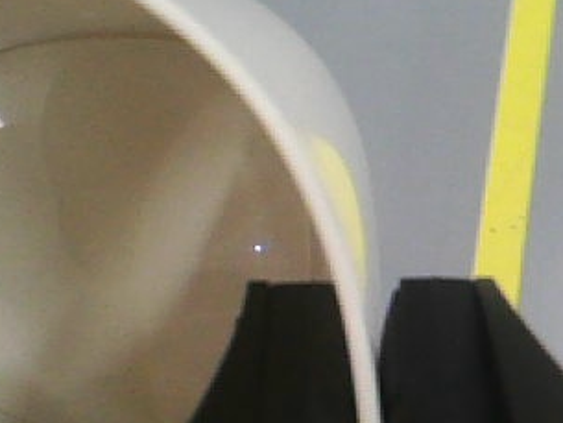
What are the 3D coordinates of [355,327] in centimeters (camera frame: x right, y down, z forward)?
(0.8, 1.2, 10.0)

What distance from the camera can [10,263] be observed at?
209 millimetres

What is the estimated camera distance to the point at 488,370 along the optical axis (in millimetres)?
98

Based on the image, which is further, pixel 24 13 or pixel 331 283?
pixel 24 13

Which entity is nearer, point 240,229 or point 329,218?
point 329,218

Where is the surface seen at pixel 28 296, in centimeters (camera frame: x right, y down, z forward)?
(-5.5, 1.8, 21.2)

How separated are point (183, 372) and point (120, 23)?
7.7 centimetres

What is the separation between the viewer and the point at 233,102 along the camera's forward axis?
0.636 feet

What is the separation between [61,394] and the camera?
0.705 feet

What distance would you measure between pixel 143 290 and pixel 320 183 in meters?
0.114

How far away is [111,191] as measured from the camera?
205 millimetres

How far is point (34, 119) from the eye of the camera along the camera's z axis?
197 mm

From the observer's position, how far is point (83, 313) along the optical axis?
0.212 m

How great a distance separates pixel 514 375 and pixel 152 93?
123mm

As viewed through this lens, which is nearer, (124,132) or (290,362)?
(290,362)

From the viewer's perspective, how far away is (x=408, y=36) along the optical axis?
1.202 metres

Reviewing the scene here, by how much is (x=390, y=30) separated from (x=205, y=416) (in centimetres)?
115.5

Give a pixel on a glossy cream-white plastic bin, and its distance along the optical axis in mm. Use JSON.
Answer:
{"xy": [58, 237], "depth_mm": 210}
